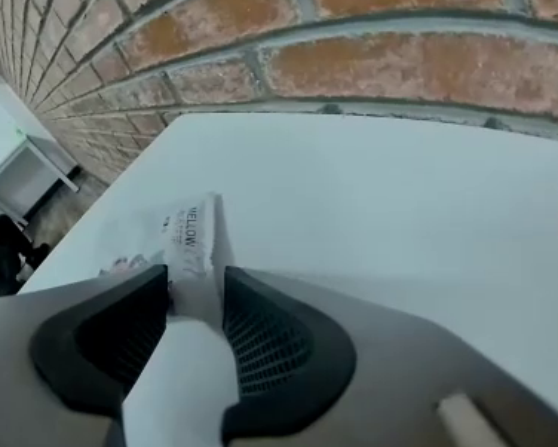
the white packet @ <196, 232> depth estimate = 0.136 meters
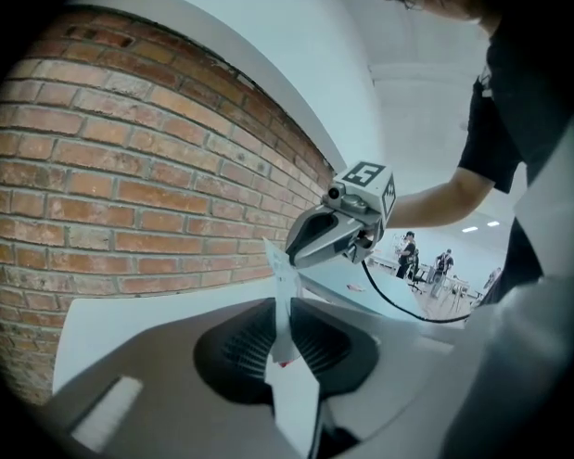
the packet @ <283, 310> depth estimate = 0.100 meters
